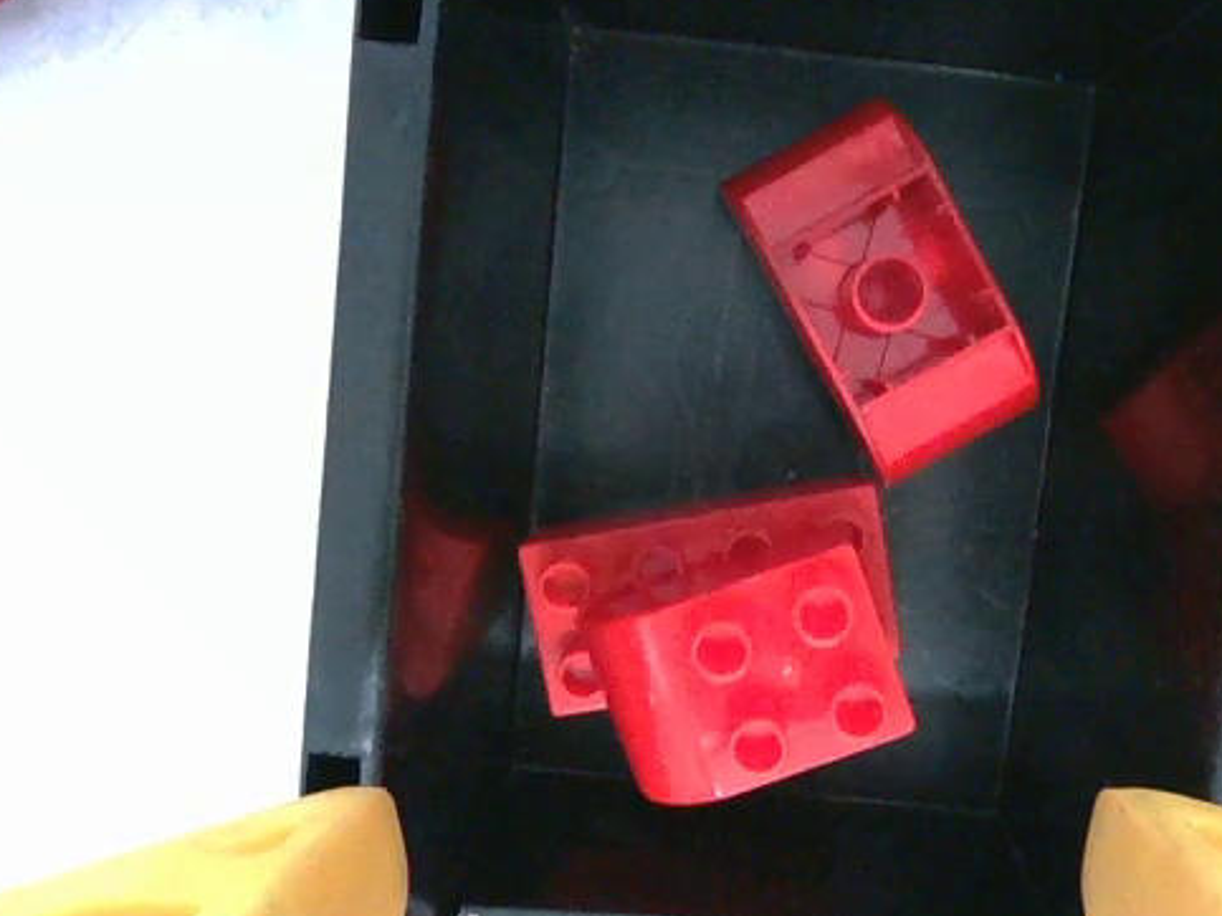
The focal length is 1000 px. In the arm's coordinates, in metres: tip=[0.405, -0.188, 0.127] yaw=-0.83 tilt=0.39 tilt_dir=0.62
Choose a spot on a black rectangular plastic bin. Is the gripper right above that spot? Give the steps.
Black rectangular plastic bin: pixel (370, 368)
Spot straight below the gripper: (723, 675)
Offset right in the image ~ -0.040 m
Offset up in the image ~ 0.046 m
Image right, in the arm's axes = (cos(yaw), sin(yaw)) = (cos(-0.83), sin(-0.83)) = (0.675, -0.738)
Image up, in the arm's axes = (-sin(yaw), cos(yaw)) = (0.738, 0.675)
Move = offset right * image right + offset up * image up = -0.040 * (0.675, -0.738) + 0.046 * (0.738, 0.675) = (0.007, 0.061) m
Goal = tip + move = (0.405, -0.188) + (0.007, 0.061) = (0.412, -0.127) m
Length of the move = sqrt(0.007**2 + 0.061**2) = 0.061 m
Lined up (within 0.02 m)? 0.061 >= 0.02, so no
